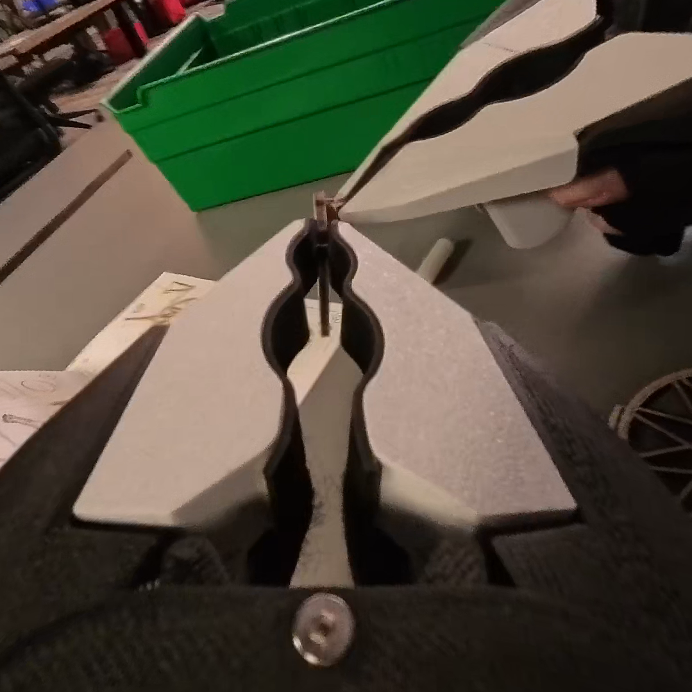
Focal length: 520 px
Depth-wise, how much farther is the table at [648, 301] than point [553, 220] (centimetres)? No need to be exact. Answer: 4 centimetres
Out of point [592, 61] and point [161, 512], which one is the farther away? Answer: Point [592, 61]
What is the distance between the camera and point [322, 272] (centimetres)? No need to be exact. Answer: 13 centimetres
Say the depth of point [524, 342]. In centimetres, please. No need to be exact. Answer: 21 centimetres
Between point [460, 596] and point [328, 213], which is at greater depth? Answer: Point [328, 213]
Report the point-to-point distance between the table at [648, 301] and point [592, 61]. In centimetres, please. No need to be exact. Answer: 11 centimetres
